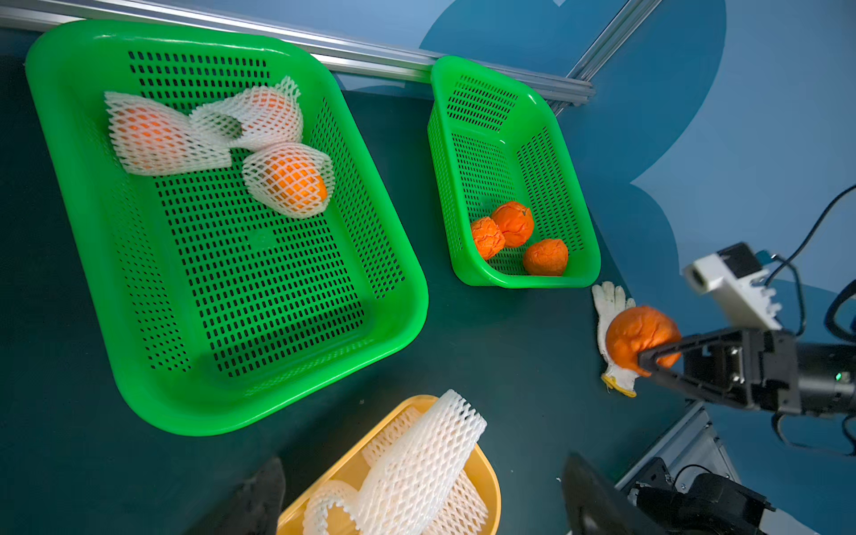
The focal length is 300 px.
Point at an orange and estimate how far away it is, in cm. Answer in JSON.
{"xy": [643, 327], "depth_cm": 29.6}
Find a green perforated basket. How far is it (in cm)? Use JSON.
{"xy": [248, 303], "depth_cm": 33.3}
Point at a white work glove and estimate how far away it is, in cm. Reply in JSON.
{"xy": [611, 303], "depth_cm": 59.1}
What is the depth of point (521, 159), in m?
0.593
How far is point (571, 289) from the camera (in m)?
0.570
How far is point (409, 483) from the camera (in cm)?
26.2
